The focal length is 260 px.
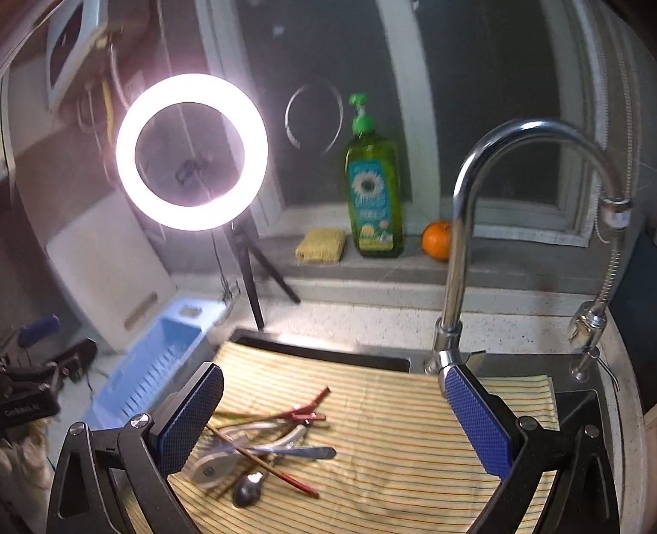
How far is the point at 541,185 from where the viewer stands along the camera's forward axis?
39.0cm

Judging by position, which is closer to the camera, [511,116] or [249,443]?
[249,443]

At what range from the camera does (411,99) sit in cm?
38.0

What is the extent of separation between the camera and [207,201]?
406mm

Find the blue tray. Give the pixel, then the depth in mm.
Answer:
[152, 359], 441 mm

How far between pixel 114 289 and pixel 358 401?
646 millimetres

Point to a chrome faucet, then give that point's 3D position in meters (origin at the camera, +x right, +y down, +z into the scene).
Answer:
[465,230], at (0.122, -0.034, 0.214)

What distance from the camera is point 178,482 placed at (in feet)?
0.711

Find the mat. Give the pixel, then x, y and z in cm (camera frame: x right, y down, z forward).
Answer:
(417, 440), at (9.8, 18.8, 23.3)

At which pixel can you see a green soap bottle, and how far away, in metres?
(372, 192), 0.389 metres

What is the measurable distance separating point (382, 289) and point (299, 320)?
16.8 cm

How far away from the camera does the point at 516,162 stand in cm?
39.1

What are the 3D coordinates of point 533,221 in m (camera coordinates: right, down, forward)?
(0.411, -0.103, 0.411)

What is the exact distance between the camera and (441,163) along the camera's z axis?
0.443 meters

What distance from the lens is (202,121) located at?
0.417 meters

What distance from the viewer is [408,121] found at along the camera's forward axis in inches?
15.96

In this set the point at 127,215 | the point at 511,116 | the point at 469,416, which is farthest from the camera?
the point at 127,215

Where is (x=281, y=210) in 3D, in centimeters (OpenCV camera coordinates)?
(-10.8, -13.2, 59.9)

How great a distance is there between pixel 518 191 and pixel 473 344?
32.3 centimetres

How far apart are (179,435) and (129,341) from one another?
703 millimetres

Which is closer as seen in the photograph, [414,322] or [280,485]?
[280,485]
